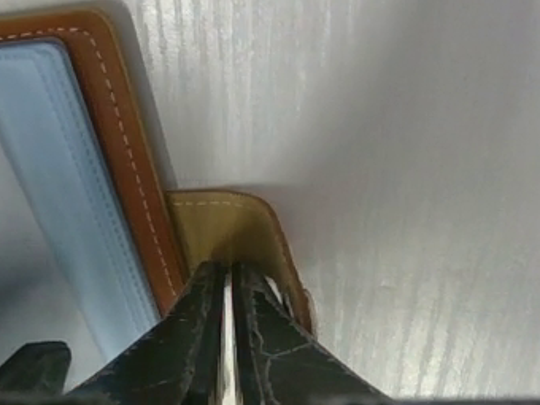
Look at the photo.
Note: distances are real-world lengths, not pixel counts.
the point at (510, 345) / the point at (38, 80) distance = 0.111 m.
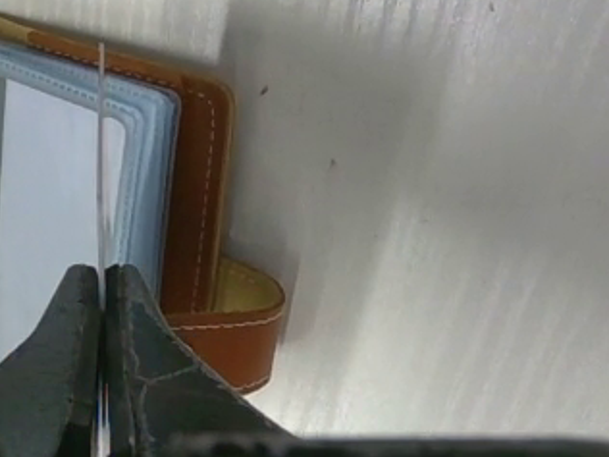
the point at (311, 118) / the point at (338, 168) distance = 0.012 m.
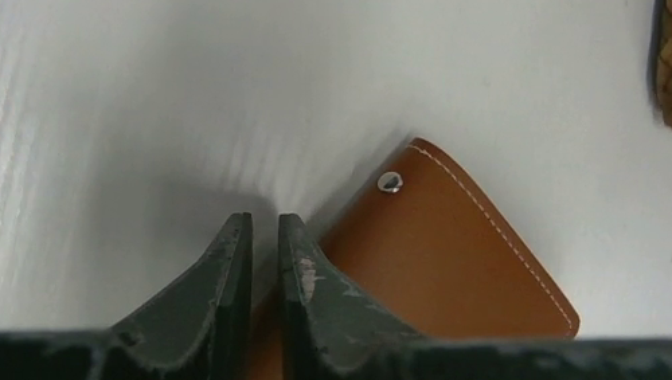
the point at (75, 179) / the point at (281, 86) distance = 0.056 m.
